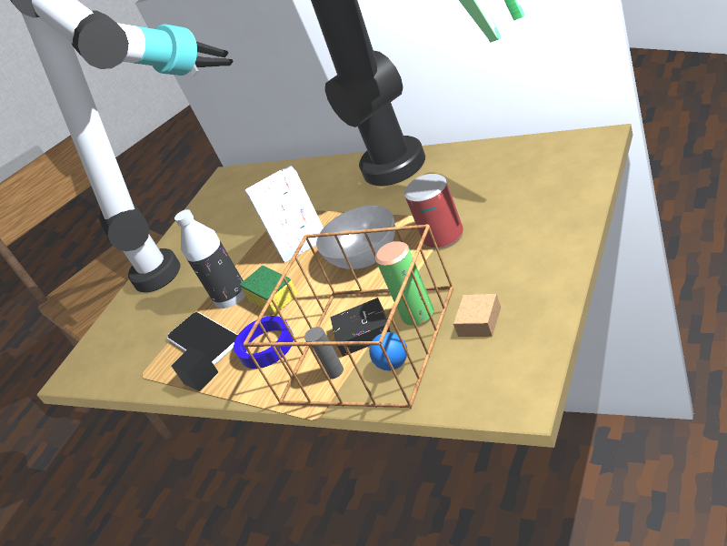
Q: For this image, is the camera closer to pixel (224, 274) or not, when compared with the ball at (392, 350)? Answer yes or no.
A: No
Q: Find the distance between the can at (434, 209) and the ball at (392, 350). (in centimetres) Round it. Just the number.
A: 29
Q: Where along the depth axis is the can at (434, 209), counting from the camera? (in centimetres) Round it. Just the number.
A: 136
